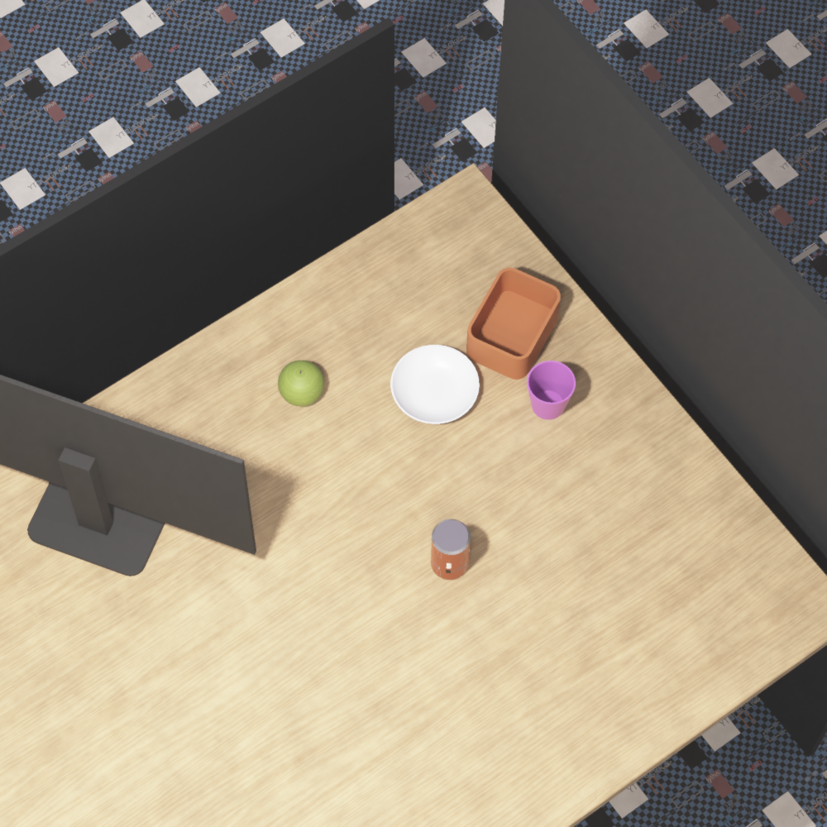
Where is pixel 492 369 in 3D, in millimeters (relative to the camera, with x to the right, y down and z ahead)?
(143, -80, 4166)

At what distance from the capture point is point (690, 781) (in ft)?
15.548

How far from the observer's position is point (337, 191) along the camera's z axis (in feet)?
15.509

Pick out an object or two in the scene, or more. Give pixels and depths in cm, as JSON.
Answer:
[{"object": "bowl", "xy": [434, 384], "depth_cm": 415.1}, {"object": "bin", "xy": [513, 323], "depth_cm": 420.7}]

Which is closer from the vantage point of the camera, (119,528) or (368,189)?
(119,528)

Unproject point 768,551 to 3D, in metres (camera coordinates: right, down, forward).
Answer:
(0.619, 0.240, 4.017)

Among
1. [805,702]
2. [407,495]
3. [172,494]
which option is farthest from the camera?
[805,702]

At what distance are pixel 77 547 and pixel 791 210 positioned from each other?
2103 millimetres

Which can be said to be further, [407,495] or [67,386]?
[67,386]

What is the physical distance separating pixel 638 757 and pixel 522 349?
0.787m

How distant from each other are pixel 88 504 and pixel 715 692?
3.644 ft

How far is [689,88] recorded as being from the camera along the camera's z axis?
5.485 metres

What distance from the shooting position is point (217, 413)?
412.6 centimetres

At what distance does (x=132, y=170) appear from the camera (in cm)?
420.2

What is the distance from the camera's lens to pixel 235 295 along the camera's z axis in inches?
189.23

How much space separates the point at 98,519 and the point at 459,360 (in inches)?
27.94

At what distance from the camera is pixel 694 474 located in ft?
13.389

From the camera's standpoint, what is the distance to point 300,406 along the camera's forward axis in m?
4.106
